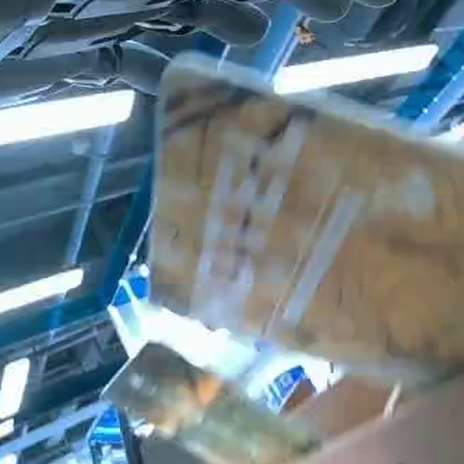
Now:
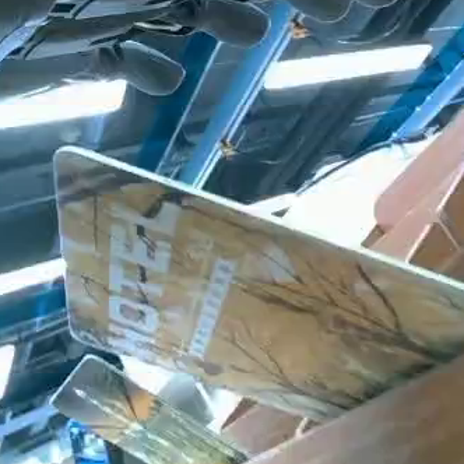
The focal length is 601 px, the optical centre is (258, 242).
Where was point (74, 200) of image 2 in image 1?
[180, 127]
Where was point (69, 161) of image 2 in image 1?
[179, 78]
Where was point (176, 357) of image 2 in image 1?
[266, 324]
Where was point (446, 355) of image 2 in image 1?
out of view
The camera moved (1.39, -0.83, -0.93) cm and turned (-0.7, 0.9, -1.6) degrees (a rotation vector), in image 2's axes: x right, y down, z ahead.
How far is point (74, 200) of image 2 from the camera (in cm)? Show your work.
In image 1: (180, 127)
Lens distortion: small
Without the rotation = (180, 127) rotated by (0.7, -0.9, 1.6) degrees = (174, 117)
Shift in x = 174 - 74 = 100 px
Pixels from centre = 174 - 258 = -84 px
Depth = (focal length * move right - pixels from centre * move ahead) / shift = (601 * 1.39 - (-84) * (-0.93)) / 100 = (835.39 - 78.12) / 100 = 757.27 / 100 = 7.6 cm
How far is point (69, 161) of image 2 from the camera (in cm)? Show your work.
In image 1: (179, 78)
Lens distortion: small
Without the rotation = (179, 78) rotated by (0.7, -0.9, 1.6) degrees = (174, 67)
Shift in x = 174 - 69 = 105 px
Pixels from centre = 174 - 258 = -84 px
Depth = (focal length * move right - pixels from centre * move ahead) / shift = (601 * 1.39 - (-84) * (-0.93)) / 105 = (835.39 - 78.12) / 105 = 757.27 / 105 = 7.2 cm
